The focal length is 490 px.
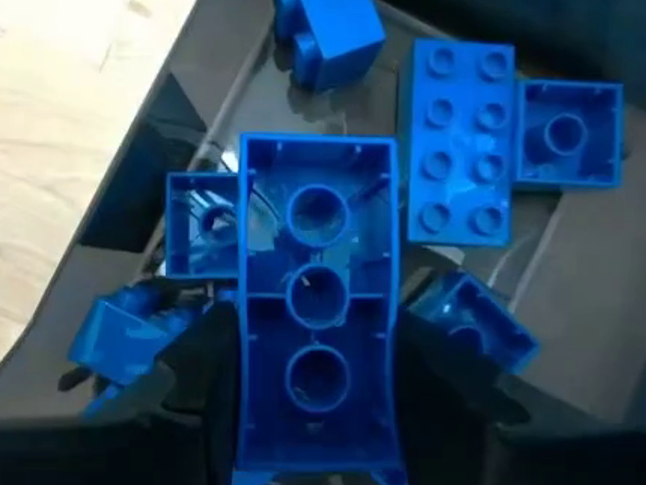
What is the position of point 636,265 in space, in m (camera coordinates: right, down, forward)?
(0.107, 0.008, 0.177)

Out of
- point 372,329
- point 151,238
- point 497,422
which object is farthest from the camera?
point 151,238

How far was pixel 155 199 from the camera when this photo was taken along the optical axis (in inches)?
6.20

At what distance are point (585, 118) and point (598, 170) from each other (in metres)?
0.016

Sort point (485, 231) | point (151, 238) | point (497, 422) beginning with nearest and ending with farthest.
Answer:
1. point (497, 422)
2. point (485, 231)
3. point (151, 238)

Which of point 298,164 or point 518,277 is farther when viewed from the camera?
point 518,277

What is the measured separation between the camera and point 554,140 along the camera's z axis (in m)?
0.151

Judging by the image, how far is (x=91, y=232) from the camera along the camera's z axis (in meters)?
0.156

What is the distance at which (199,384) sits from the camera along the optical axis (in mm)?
65

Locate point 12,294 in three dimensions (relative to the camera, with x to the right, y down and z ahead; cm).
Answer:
(-10.5, 1.8, 15.4)

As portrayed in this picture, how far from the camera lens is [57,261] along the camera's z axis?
0.513 ft

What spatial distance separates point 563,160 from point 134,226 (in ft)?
0.442

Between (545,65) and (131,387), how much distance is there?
0.550 feet

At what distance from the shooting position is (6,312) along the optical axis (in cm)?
15.4

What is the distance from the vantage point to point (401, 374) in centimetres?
9.4

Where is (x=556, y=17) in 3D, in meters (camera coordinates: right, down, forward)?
(0.069, -0.067, 0.151)

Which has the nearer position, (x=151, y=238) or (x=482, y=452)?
(x=482, y=452)

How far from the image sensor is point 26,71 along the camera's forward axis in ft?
0.513

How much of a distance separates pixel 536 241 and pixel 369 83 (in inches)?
3.12

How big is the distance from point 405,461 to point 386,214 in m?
0.048

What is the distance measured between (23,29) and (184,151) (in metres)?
0.071

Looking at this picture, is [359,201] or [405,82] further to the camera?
[405,82]

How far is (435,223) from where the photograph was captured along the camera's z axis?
137 millimetres
